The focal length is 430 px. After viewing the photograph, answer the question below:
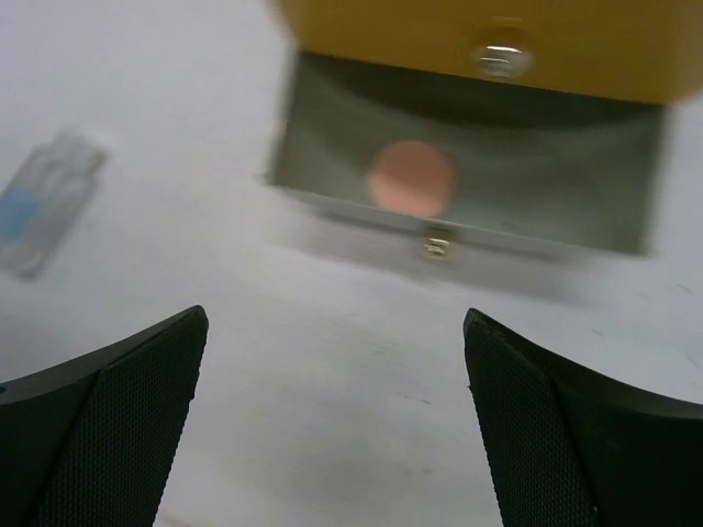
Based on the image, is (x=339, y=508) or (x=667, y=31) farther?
(x=339, y=508)

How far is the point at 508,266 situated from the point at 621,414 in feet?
0.90

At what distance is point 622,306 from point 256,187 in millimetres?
293

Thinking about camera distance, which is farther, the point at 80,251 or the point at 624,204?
the point at 80,251

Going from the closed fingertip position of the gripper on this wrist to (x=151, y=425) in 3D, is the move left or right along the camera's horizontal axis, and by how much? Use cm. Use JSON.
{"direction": "left", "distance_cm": 4.5}

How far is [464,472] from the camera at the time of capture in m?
0.32

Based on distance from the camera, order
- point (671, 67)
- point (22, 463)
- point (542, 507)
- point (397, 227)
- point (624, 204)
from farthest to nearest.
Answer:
point (397, 227), point (624, 204), point (671, 67), point (542, 507), point (22, 463)

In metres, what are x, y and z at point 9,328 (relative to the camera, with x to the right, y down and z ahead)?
(-0.281, 0.048, 0.349)

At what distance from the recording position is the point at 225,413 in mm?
337

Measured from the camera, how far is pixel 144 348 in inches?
4.14

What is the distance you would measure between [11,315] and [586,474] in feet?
1.39

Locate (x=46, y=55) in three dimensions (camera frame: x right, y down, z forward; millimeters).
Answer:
(-251, -177, 351)

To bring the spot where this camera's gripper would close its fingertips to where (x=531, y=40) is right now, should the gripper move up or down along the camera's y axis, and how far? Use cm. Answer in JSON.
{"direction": "up", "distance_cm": 11.6}

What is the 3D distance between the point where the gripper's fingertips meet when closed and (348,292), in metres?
0.18

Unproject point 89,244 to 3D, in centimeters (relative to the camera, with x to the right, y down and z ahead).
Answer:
(-21.3, -2.1, 34.6)

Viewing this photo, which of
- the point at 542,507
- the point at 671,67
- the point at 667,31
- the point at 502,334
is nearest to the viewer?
the point at 542,507

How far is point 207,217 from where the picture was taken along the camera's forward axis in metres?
0.34

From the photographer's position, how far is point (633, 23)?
163 millimetres

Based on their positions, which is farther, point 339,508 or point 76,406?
point 339,508

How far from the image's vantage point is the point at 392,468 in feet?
1.07

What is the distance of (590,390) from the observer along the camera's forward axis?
80mm

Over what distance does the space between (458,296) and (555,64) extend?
0.17 meters

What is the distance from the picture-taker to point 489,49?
0.638 ft

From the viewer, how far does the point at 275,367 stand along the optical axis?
13.17 inches

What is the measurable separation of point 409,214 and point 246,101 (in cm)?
16.1

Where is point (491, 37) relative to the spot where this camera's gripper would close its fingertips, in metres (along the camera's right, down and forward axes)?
(0.068, -0.119, 0.038)

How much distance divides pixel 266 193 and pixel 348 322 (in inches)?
4.69
